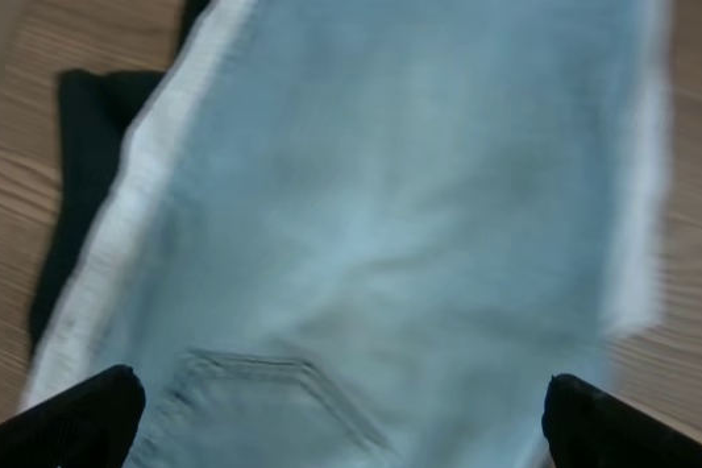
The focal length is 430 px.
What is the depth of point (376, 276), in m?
0.238
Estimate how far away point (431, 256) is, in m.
0.242
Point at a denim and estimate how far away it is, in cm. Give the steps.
Location: (358, 298)
Edges: (142, 237), (611, 237)
Span in the image = 611 - 142 = 469 px
Real span ~ 27.3 cm
Distance from the camera = focal length * real span / span in the image = 430 * 27.3 / 469 = 25.0 cm
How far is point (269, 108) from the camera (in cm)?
24.8
